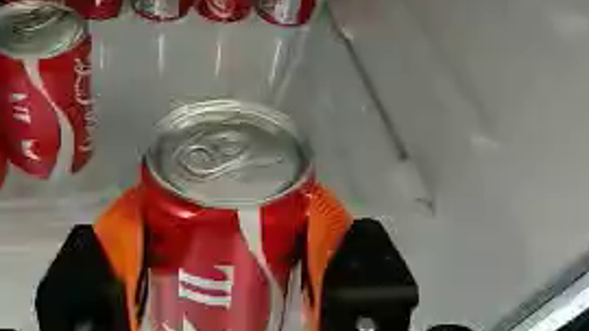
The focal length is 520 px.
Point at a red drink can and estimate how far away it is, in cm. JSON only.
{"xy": [227, 164], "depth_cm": 14.7}
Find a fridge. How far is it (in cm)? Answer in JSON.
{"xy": [577, 44], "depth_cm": 24.3}
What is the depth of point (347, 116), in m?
0.470
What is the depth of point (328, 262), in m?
0.142
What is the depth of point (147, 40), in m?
0.488
